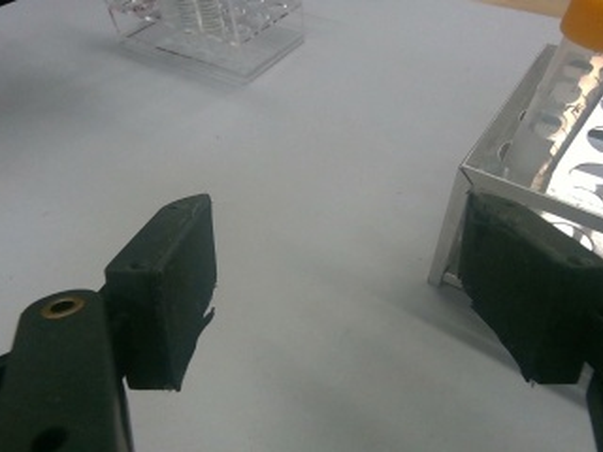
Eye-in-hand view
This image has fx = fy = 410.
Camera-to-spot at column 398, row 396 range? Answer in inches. 6.3 inches
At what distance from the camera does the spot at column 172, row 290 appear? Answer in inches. 2.9 inches
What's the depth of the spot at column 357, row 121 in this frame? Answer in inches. 11.0 inches
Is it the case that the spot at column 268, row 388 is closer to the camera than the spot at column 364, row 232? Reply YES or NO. YES
